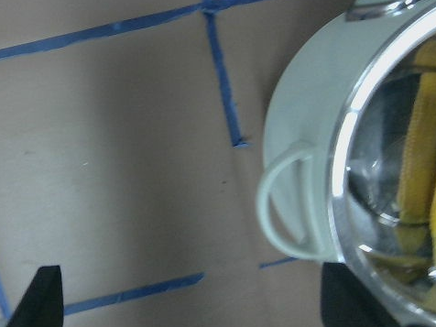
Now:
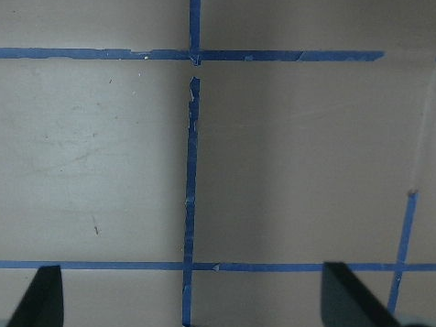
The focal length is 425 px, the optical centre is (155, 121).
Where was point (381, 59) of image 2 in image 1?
[199, 282]
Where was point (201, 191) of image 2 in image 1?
out of view
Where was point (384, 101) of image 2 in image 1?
[218, 319]
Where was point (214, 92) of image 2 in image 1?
out of view
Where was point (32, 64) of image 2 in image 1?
out of view
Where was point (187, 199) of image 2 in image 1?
out of view
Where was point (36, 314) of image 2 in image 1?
on the gripper
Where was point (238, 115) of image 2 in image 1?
out of view
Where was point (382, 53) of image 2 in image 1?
[198, 275]
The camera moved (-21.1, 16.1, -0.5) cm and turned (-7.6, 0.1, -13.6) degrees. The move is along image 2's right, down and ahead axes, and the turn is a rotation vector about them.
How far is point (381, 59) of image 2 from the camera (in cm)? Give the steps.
Match in image 1: (199, 282)
Lens distortion: small
With the camera's turn undone = (199, 282) rotated by (7.6, -0.1, 13.6) degrees = (165, 226)
Shift in x = 165 - 381 = -216 px
Pixels from centre = 165 - 155 = 10 px
Depth = (focal length * move right - pixels from centre * move ahead) / shift = (425 * (-21.1) - 10 * (-0.5)) / (-216) = (-8967.5 - (-5)) / (-216) = -8962.5 / (-216) = 41.5 cm
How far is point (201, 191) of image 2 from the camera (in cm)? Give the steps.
Match in image 1: out of view, so can't triangulate
Estimated depth ~ 45.6 cm
